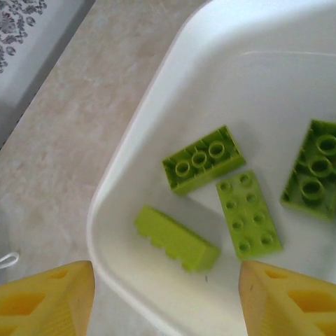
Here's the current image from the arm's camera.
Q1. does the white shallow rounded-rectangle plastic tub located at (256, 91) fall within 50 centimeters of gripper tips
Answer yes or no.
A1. Yes.

